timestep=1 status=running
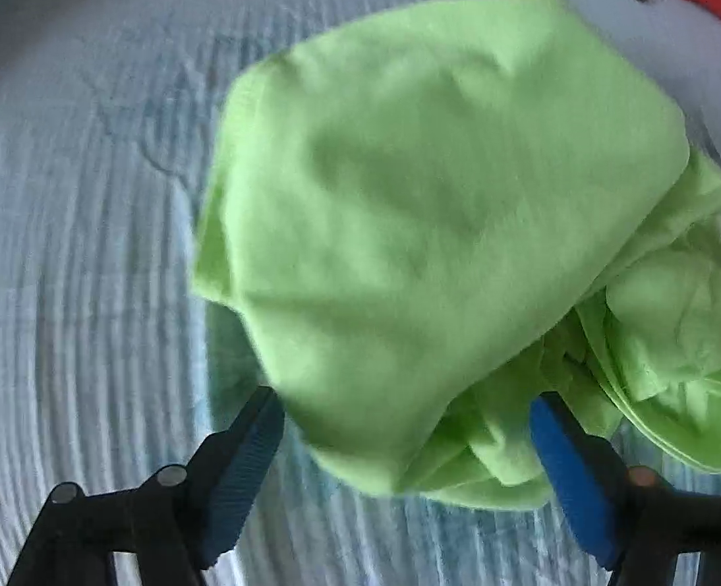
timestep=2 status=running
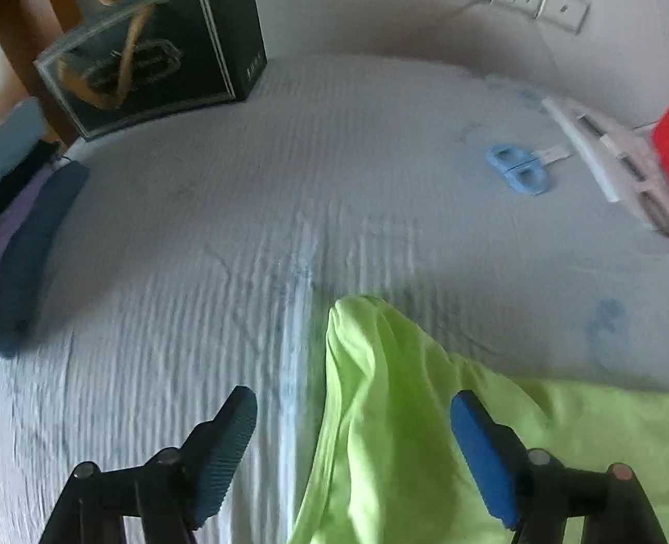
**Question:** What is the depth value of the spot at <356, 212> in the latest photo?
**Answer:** Approximately 0.241 m.

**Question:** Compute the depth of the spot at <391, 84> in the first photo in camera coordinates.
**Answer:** I'd estimate 0.108 m.

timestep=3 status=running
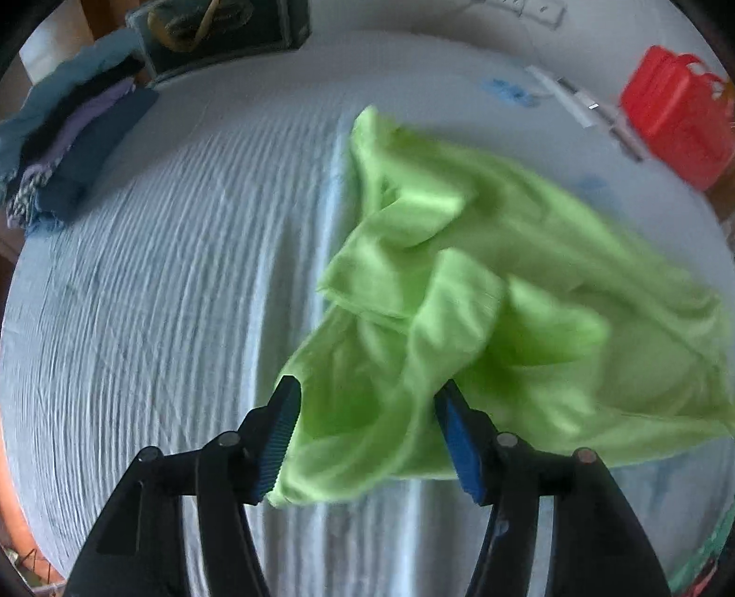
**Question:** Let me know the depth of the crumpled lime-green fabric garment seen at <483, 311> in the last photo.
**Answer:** The depth is 0.113 m.

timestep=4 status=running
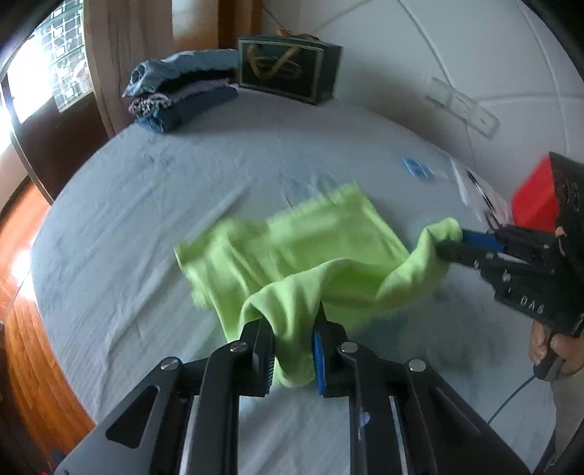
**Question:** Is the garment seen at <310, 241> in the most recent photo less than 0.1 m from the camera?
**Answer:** Nope

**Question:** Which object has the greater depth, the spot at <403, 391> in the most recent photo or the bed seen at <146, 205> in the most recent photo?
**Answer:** The more distant is the bed seen at <146, 205> in the most recent photo.

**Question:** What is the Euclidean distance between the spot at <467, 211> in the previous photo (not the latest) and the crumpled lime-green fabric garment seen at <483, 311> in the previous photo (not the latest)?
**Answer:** Estimated: 0.072 m.

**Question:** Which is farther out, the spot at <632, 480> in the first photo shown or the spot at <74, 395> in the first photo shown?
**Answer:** I'd go with the spot at <74, 395> in the first photo shown.

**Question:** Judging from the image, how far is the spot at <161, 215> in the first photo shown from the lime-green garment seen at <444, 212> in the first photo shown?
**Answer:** It's about 0.118 m.

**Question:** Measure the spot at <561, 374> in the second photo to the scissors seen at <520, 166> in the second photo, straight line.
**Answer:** It's about 0.198 m.

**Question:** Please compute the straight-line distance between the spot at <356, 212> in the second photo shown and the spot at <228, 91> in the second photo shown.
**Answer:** My estimate is 0.227 m.

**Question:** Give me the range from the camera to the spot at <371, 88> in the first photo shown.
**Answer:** I'd say 0.108 m.

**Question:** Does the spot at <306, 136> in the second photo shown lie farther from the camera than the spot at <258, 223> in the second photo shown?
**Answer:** Yep

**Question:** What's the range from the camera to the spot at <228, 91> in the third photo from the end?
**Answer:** 0.314 m from the camera.

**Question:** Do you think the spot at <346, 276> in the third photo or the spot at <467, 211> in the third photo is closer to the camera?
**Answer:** The spot at <346, 276> in the third photo is nearer.

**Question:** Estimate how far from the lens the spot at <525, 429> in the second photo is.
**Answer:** About 0.141 m.

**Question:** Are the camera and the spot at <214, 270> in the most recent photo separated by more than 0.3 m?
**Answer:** Nope

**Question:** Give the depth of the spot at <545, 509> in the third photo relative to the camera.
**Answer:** Around 0.104 m.

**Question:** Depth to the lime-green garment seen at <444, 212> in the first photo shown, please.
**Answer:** Somewhere near 0.104 m.

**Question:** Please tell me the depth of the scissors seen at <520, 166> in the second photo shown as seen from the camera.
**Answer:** Its depth is about 0.265 m.

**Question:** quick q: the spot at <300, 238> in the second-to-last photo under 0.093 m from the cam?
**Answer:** Nope

